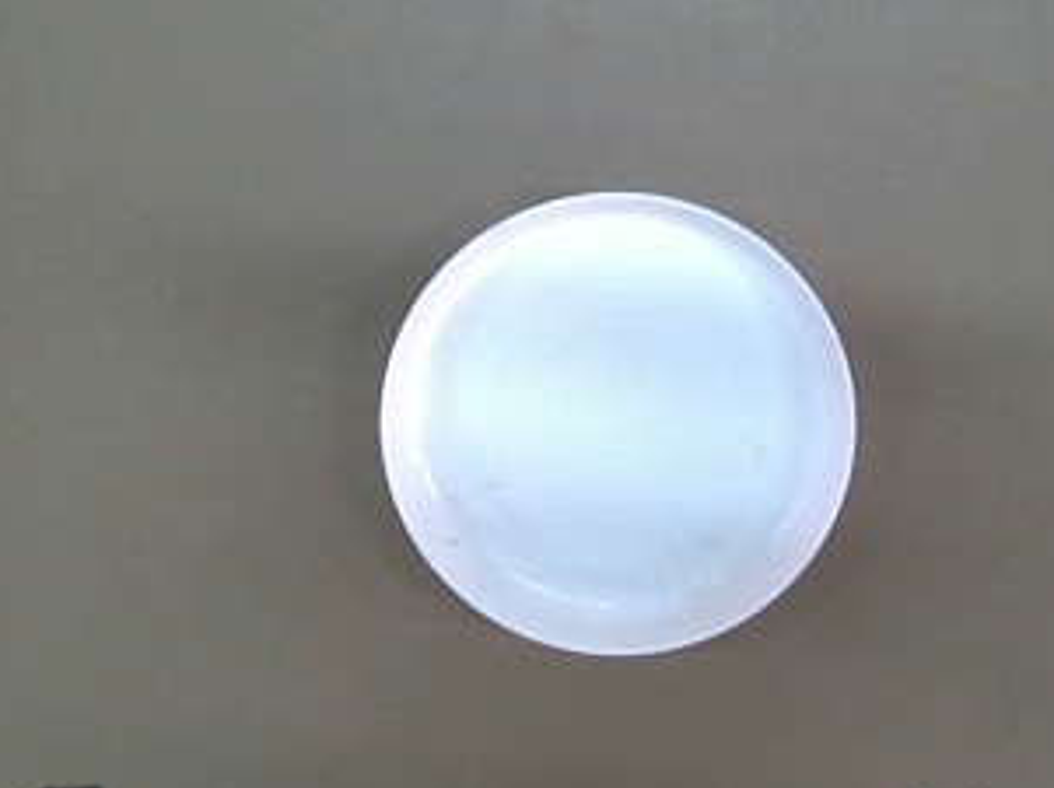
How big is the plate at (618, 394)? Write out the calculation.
True span: about 18.4 cm
Edge pixels: (383, 423), (852, 423)
Span in the image = 852 - 383 = 469 px
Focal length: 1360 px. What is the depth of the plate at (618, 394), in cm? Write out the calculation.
Depth = focal length * true span / span in the image = 1360 * 18.4 / 469 = 53.4 cm
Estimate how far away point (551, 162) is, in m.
0.533
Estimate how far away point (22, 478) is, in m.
0.560
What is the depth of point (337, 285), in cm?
54.3
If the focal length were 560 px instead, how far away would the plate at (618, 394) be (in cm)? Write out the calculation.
Depth = focal length * true span / span in the image = 560 * 18.4 / 469 = 22.0 cm
